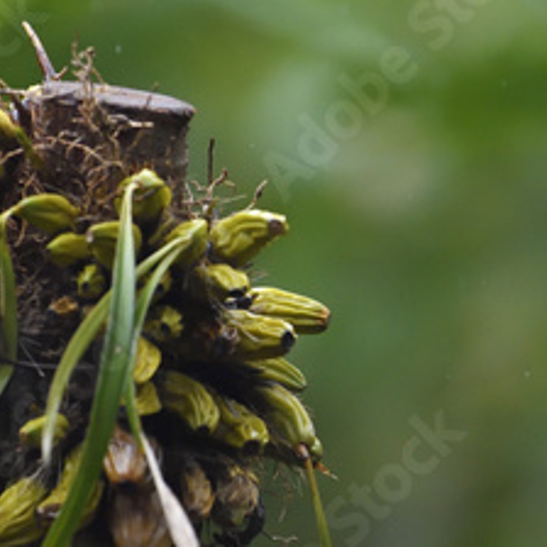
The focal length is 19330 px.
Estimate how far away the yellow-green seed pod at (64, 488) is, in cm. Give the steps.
Edges: (80, 448), (39, 515)
Real span ≈ 2.0 cm
Span in the image = √((80 − 39)² + (515 − 448)²) = 79 px
Depth = focal length × real span / span in the image = 19330 × 2.0 / 79 = 489.4 cm
